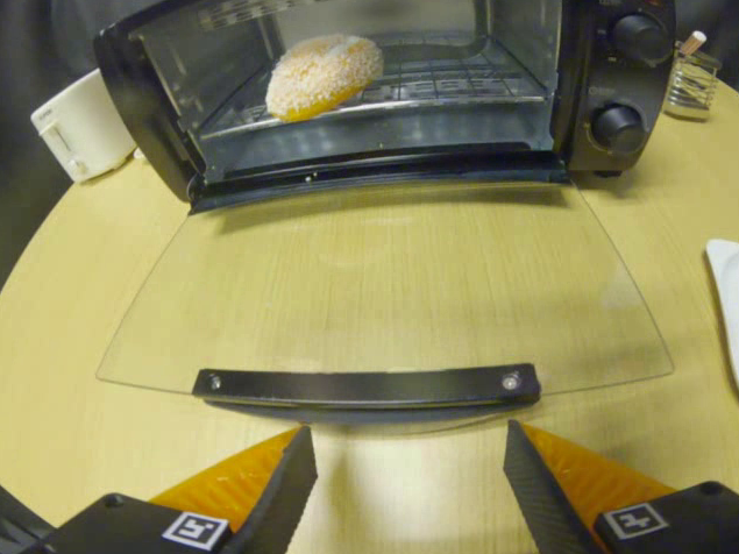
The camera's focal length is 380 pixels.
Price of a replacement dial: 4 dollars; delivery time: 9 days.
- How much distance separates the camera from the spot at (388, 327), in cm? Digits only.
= 20.5
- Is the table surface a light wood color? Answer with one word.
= Yes
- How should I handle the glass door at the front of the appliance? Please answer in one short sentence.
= Hold it by the black handle and move it gently, without pressing down on the glass.
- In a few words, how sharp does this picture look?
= Somewhat soft and grainy
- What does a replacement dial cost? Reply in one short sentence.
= A replacement dial costs 4 dollars.
